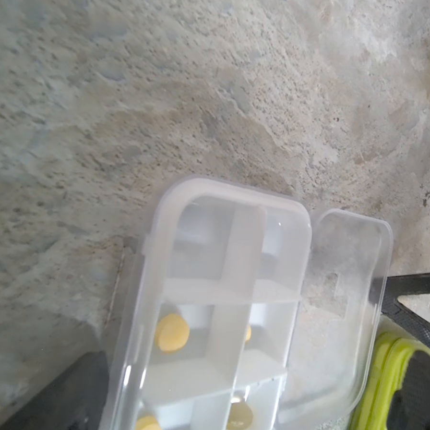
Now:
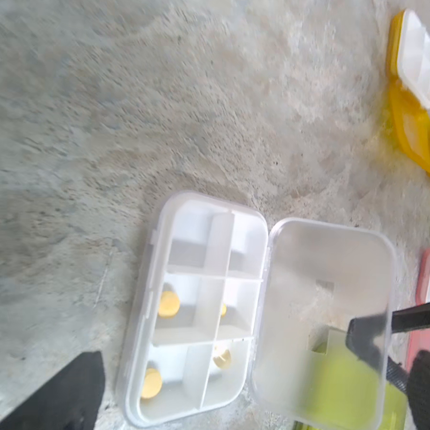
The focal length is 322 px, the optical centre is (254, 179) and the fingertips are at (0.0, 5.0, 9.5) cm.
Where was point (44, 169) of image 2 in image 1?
[13, 145]
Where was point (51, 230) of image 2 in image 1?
[34, 233]
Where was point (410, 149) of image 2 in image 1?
out of view
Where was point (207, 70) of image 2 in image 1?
out of view
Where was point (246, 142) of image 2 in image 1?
[299, 92]
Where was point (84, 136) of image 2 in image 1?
[71, 93]
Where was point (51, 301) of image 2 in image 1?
[44, 328]
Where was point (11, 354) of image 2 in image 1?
out of view
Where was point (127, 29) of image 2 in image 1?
out of view
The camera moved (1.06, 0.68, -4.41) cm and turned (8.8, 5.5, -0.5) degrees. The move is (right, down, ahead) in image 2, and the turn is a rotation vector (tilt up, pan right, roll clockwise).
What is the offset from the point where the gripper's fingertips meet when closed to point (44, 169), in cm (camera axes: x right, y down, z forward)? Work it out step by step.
In image 1: (13, 145)
Lens distortion: small
Corrected for the turn = (13, 145) rotated by (-8.8, -5.5, 0.5) degrees = (-38, 191)
Disparity in x = -38 - 44 = -82 px
Pixels from centre = -38 - 254 = -292 px
Depth = (focal length * move right - pixels from centre * move ahead) / disparity = (322 * 1.06 - (-292) * (-4.41)) / (-82) = (341.32 - 1287.72) / (-82) = -946.4 / (-82) = 11.5 cm
Right of the camera = (x - centre x) * depth / focal length = (44 - 254) * 11.5 / 322 = -7.5 cm
Down from the camera = (y - centre y) * depth / focal length = (169 - 179) * 11.5 / 322 = -0.4 cm
From the fingertips = (right, down, depth) - fingertips = (-7.5, -0.4, 11.5) - (0.0, 5.0, 9.5) = (-7.5, -5.4, 2.0) cm
Is that point where the fingertips would close? no
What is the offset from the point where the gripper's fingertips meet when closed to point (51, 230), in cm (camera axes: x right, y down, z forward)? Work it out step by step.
In image 1: (34, 233)
Lens distortion: small
Corrected for the turn = (34, 233) rotated by (-8.8, -5.5, 0.5) degrees = (-26, 290)
Disparity in x = -26 - 51 = -77 px
Pixels from centre = -26 - 254 = -280 px
Depth = (focal length * move right - pixels from centre * move ahead) / disparity = (322 * 1.06 - (-280) * (-4.41)) / (-77) = (341.32 - 1234.8) / (-77) = -893.48 / (-77) = 11.6 cm
Right of the camera = (x - centre x) * depth / focal length = (51 - 254) * 11.6 / 322 = -7.3 cm
Down from the camera = (y - centre y) * depth / focal length = (230 - 179) * 11.6 / 322 = 1.8 cm
From the fingertips = (right, down, depth) - fingertips = (-7.3, 1.8, 11.6) - (0.0, 5.0, 9.5) = (-7.3, -3.2, 2.1) cm
Is that point where the fingertips would close? no
